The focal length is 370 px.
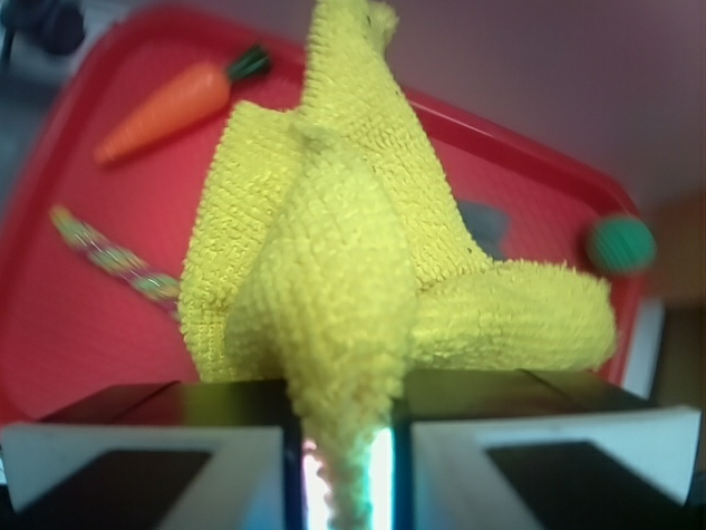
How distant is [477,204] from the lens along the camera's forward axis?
27.6cm

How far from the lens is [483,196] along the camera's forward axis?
0.280 meters

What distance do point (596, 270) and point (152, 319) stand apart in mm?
323

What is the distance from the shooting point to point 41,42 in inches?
9.27

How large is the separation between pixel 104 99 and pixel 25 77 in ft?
0.278

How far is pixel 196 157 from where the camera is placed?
254 millimetres

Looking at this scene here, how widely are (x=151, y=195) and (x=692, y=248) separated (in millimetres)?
368

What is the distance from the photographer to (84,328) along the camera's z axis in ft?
0.747

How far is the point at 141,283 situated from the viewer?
9.03 inches

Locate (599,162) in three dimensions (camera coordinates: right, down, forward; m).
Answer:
(0.187, -0.078, 0.276)

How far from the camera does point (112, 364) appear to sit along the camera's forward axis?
0.745 feet

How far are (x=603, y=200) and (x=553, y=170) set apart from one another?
1.87 inches

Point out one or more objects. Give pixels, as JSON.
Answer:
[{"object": "yellow cloth", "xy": [351, 254]}]

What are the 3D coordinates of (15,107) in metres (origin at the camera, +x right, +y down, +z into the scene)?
(-0.266, -0.125, 0.252)

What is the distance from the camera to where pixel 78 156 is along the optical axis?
242 mm
